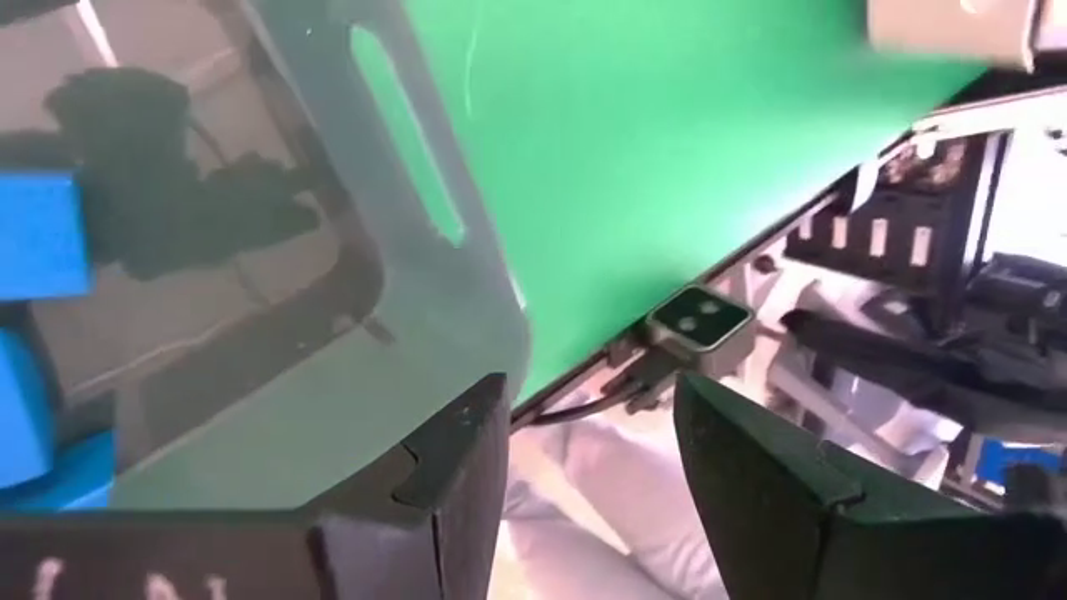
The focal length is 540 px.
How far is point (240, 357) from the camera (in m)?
0.179
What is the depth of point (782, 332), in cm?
113.7
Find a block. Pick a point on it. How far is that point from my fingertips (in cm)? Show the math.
Where the fingertips would meet: pixel (587, 399), depth ≈ 11.0 cm
Block: pixel (45, 269), depth ≈ 12.9 cm
Forward = object depth − fingertip depth = 12.9 − 11.0 = 1.9 cm
Right of the fingertips ≈ -12.9 cm
Down from the fingertips ≈ -2.8 cm
Total distance = √(forward² + right² + down²) = √(1.9² + (-12.9)² + (-2.8)²) = 13.3 cm
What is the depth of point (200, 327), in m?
0.169
